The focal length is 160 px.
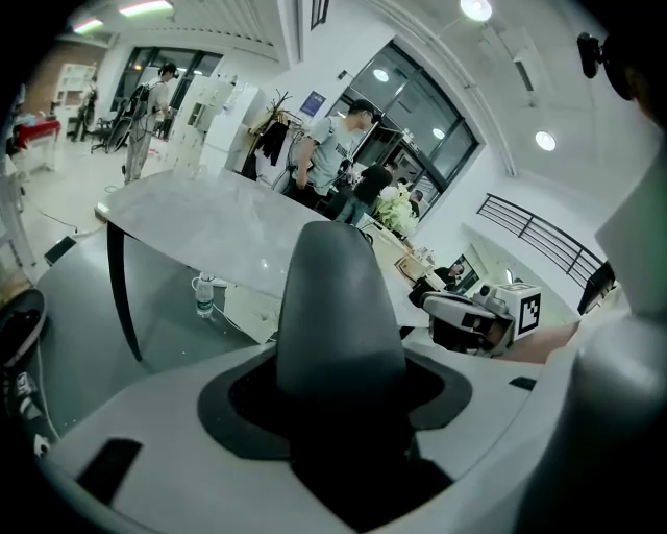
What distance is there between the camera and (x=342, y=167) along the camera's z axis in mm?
1187

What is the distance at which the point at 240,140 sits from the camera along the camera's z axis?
6.445 ft

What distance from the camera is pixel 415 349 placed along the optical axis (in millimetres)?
88

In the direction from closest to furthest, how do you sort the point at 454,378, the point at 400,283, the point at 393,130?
the point at 454,378 → the point at 400,283 → the point at 393,130

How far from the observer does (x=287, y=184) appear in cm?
119.7

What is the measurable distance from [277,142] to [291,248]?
2.900 meters

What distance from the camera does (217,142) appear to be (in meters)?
1.729

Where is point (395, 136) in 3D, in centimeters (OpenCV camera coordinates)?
(127.4, -277.6, 265.8)

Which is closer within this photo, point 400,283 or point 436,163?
point 400,283

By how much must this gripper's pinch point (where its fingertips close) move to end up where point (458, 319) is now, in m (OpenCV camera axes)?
(0.154, 0.017, 0.062)

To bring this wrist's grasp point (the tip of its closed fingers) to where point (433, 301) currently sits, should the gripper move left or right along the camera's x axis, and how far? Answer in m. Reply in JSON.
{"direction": "right", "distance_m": 0.127}

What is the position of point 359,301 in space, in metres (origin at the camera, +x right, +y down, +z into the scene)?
(0.013, 0.019, 0.083)

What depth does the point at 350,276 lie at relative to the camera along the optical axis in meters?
0.093

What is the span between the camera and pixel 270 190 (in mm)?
697

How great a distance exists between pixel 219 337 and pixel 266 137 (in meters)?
3.052

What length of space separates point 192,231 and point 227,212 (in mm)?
138

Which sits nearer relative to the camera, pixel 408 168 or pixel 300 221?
pixel 300 221

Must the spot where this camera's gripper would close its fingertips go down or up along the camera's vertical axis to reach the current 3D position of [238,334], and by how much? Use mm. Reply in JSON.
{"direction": "down", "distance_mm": 366}

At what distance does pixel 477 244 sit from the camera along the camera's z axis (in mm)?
4141

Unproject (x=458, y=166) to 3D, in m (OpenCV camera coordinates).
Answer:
(3.393, -2.783, 3.264)

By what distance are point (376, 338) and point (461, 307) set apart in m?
0.175

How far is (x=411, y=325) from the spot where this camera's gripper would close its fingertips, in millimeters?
465

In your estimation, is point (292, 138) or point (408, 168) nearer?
point (292, 138)

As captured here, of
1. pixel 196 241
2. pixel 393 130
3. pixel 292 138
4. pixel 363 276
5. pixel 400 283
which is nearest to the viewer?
pixel 363 276

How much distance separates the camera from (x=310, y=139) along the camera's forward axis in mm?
904

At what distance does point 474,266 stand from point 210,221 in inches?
265.99

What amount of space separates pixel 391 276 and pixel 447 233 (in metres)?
4.481
